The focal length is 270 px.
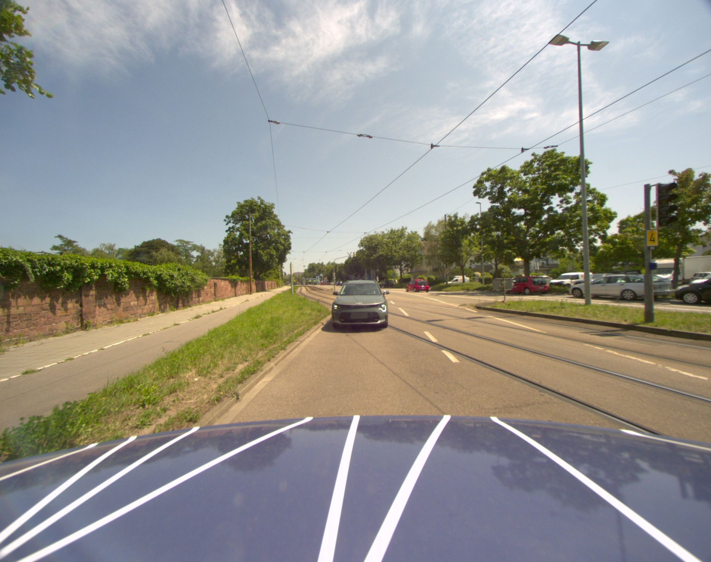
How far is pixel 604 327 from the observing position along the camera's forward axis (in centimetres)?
748

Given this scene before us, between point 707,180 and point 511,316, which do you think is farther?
point 707,180

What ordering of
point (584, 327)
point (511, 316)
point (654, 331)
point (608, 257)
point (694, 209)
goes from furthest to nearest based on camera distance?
point (608, 257) > point (694, 209) > point (511, 316) > point (584, 327) > point (654, 331)

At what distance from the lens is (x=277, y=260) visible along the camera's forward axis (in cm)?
4741

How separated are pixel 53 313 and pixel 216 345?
5.60 metres

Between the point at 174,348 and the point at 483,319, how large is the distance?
402 inches

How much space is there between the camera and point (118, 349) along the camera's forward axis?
7037 mm

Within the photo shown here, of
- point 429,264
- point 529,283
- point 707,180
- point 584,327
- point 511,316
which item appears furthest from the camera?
point 429,264

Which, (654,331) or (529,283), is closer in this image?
(654,331)

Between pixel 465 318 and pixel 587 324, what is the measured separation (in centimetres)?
366

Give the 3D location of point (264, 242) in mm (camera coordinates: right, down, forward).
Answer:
(-14576, -6218, 43191)

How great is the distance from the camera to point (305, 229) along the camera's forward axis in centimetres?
2155

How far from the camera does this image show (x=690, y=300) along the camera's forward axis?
12.0 meters

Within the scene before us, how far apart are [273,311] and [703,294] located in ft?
64.3

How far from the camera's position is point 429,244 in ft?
169

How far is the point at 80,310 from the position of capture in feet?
28.9

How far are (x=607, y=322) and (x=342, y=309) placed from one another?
788 centimetres

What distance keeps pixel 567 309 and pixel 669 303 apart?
8158 millimetres

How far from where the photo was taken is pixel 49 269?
7.60 meters

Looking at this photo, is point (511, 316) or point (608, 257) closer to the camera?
point (511, 316)

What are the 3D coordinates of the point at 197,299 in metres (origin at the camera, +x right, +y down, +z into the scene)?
(-10.97, 1.26, 18.65)

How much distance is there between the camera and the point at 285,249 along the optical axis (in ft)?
160

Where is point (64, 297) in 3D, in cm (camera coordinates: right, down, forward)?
(-897, 52, 831)
